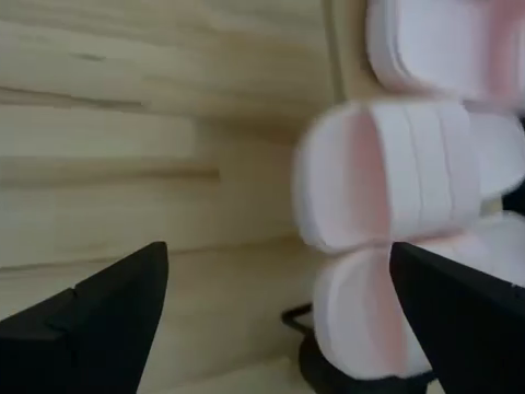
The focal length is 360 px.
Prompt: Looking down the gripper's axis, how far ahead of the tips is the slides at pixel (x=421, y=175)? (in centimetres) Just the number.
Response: 12.4

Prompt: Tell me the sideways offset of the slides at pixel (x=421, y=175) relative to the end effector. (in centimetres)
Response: right: 10.1

